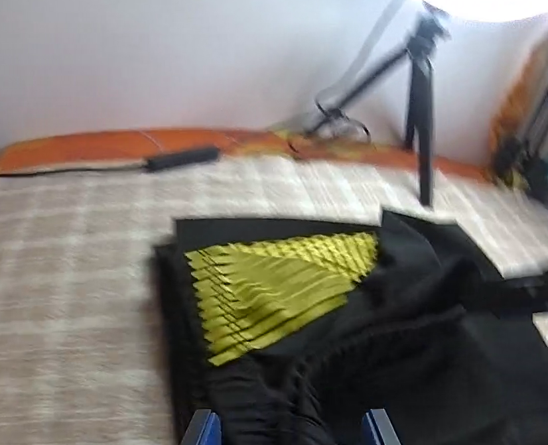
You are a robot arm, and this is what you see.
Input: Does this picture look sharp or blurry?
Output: The picture looks rather blurry, especially in the background.
Input: depth from camera for the tripod at 422,138
Output: approximately 16.0 in
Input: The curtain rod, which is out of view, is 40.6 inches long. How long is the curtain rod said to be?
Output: The curtain rod is said to be 40.6 inches long.
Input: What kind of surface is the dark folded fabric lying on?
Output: It is lying on a beige checked cloth.
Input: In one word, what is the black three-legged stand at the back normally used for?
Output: Support
Input: What's the as-the-crow-flies distance from the yellow lattice panel at 286,286 to the beige checked bedspread at 32,306?
Output: approximately 6.3 in
Input: distance camera the yellow lattice panel at 286,286
Output: approximately 9.0 in
